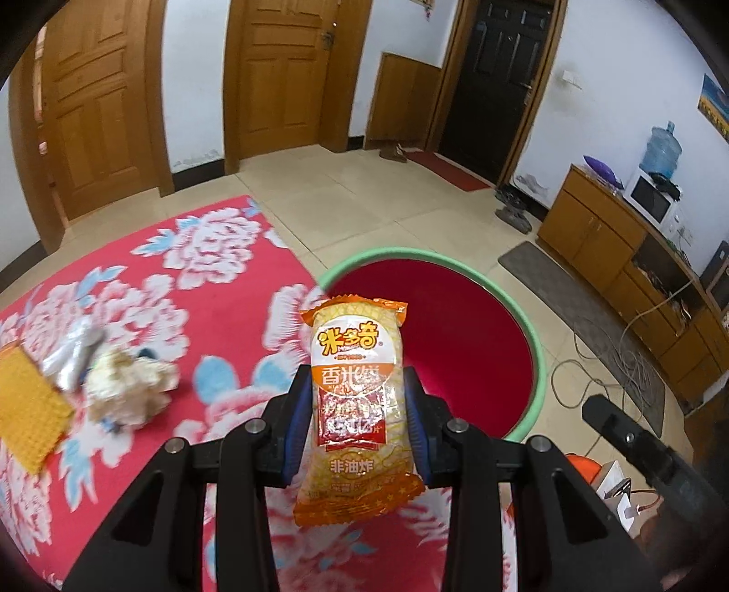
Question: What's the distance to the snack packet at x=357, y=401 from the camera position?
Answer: Approximately 4.0 inches.

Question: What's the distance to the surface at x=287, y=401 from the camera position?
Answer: Approximately 3.6 inches.

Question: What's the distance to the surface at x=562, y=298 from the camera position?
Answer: Approximately 47.6 inches.

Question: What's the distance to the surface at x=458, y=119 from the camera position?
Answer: Approximately 83.9 inches.

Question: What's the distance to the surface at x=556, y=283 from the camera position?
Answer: Approximately 50.7 inches.

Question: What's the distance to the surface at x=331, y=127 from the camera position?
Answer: Approximately 74.7 inches.

